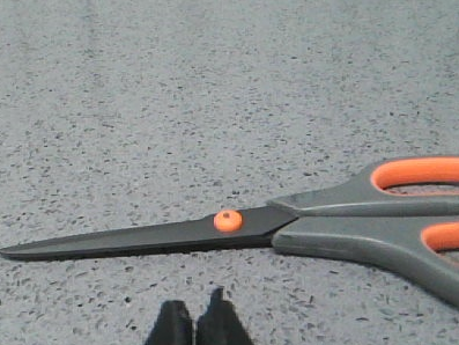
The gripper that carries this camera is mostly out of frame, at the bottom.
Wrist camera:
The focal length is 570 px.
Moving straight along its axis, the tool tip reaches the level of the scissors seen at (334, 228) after 7.8 cm.
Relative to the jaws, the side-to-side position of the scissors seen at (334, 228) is 4.9 cm right.
